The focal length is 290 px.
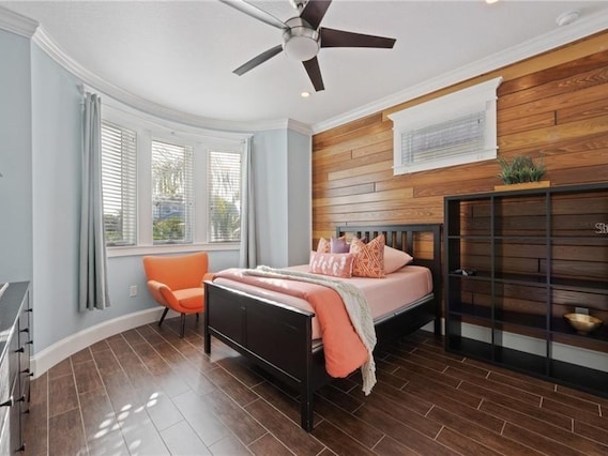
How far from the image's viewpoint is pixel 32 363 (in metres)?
2.44

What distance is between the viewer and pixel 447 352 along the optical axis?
2.75 metres

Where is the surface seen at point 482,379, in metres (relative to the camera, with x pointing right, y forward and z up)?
(1.46, 2.26, -1.23)

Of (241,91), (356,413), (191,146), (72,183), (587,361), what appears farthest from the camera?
(191,146)

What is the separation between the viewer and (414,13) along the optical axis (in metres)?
2.19

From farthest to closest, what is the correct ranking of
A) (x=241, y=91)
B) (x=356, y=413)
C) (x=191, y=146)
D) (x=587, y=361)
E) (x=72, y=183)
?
(x=191, y=146), (x=241, y=91), (x=72, y=183), (x=587, y=361), (x=356, y=413)

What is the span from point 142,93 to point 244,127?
146 cm

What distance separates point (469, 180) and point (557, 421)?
2.16 m

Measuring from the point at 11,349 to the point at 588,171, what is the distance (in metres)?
3.94

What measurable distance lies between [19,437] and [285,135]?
4046 millimetres

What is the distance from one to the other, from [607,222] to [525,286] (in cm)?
82

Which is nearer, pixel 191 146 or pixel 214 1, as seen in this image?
pixel 214 1

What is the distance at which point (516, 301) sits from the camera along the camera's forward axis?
2.70m

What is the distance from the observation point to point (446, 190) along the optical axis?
10.4 ft

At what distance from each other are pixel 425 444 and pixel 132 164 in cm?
416

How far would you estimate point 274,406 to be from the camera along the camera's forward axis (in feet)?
6.60

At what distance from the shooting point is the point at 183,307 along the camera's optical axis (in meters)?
3.22

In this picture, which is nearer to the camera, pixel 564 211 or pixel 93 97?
pixel 564 211

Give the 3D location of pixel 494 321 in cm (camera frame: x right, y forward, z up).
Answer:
(170, 248, -84)

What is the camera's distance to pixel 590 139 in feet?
7.58

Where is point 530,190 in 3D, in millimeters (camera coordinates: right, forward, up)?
(1890, 2300, 316)

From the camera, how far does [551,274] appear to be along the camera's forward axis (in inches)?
98.6

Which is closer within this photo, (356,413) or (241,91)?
(356,413)
